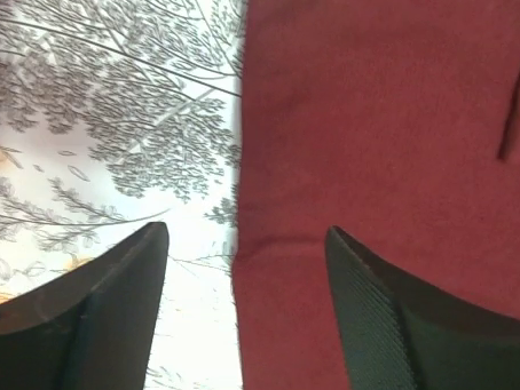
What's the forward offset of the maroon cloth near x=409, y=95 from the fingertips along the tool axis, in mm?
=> Around 55 millimeters to go.
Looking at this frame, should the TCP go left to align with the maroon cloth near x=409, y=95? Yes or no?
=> No.
